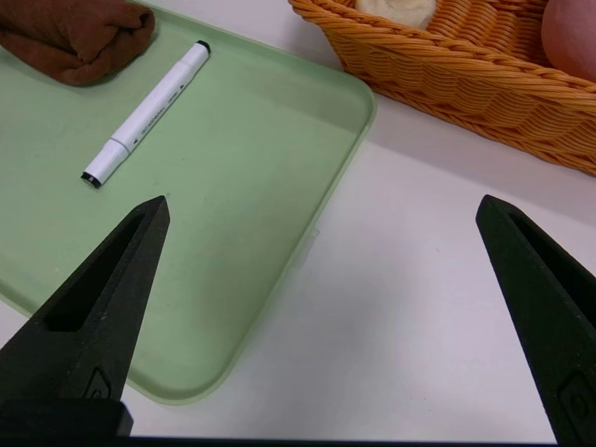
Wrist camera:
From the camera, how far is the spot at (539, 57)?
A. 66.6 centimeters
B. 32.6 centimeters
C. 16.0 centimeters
B
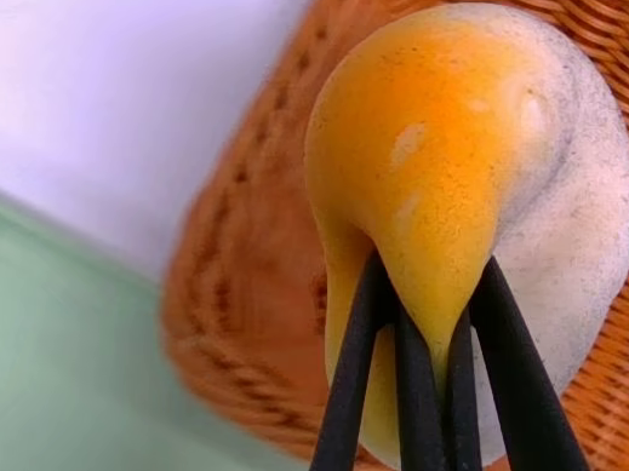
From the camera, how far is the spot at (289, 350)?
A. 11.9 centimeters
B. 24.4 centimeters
B
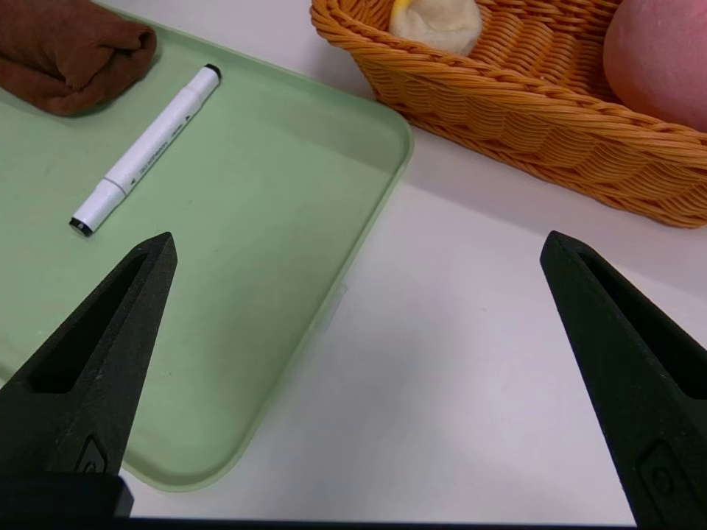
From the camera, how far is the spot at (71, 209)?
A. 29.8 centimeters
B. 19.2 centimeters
A
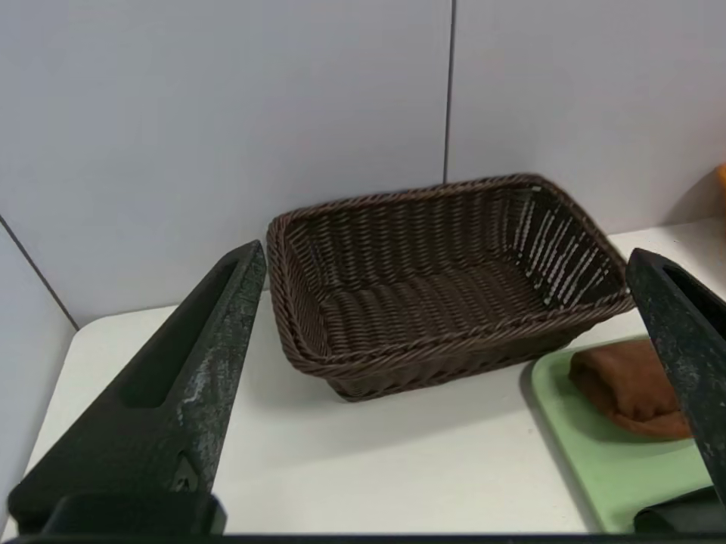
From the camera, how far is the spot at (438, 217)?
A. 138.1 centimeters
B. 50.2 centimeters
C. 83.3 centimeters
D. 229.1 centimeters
B
